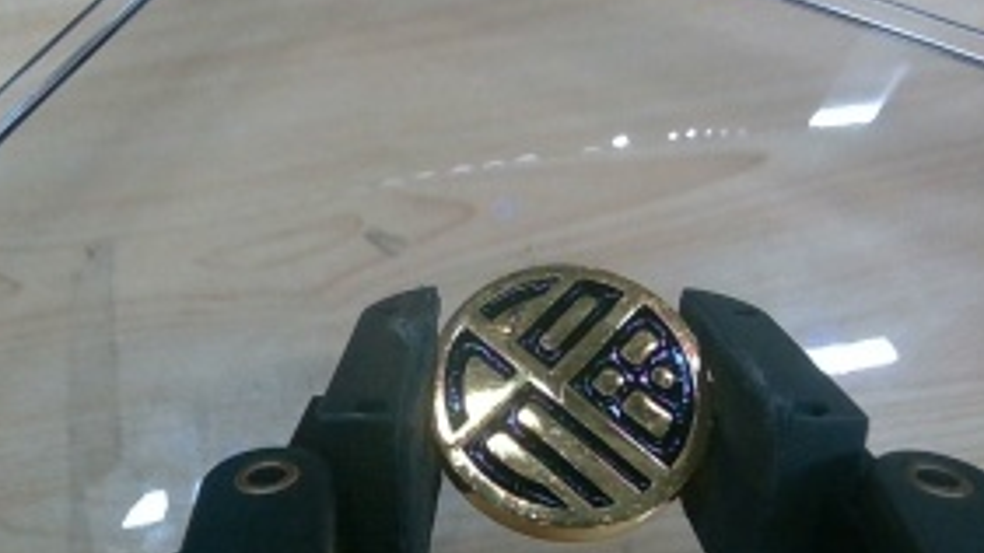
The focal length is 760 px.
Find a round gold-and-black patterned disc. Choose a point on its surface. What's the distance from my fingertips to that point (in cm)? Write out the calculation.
Where the fingertips would meet: pixel (551, 380), depth ≈ 11.4 cm
Round gold-and-black patterned disc: pixel (572, 418), depth ≈ 8.9 cm
Forward = object depth - fingertip depth = 8.9 - 11.4 = -2.5 cm
Right of the fingertips ≈ 0.0 cm
Down from the fingertips ≈ 0.3 cm
Straight-line distance = sqrt(forward^2 + right^2 + down^2) = sqrt((-2.5)^2 + 0.0^2 + 0.3^2) = 2.5 cm
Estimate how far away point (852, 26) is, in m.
0.208
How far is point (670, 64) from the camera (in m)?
0.199
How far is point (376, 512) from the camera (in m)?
0.075
